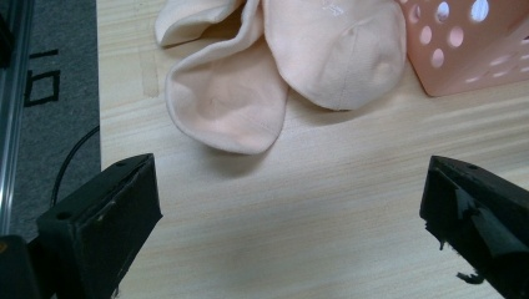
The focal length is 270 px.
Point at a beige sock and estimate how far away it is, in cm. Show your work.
Pixel: (337, 39)
Edges: (273, 54), (404, 54)
Size in pixels = 404 - 273 = 131 px
True size ~ 7.7 cm
Depth = focal length * true size / size in pixels = 270 * 7.7 / 131 = 15.9 cm
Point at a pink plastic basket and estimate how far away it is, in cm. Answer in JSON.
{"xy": [467, 34], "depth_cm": 12.0}
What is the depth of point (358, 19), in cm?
17.0
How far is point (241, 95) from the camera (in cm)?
16.3
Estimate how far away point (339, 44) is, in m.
0.148
